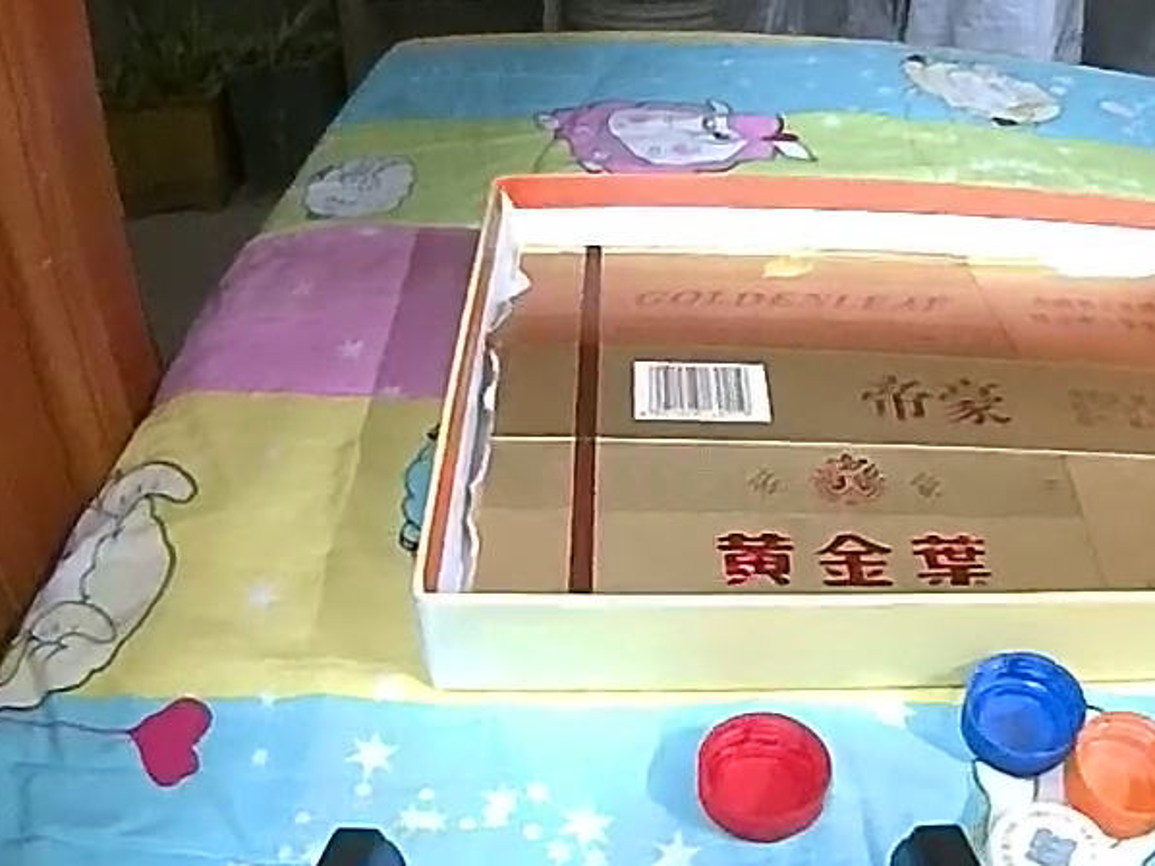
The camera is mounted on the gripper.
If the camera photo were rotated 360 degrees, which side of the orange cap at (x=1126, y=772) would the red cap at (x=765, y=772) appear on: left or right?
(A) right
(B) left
B
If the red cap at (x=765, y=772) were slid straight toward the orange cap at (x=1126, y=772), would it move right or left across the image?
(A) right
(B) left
A
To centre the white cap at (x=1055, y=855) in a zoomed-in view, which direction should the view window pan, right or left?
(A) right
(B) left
A
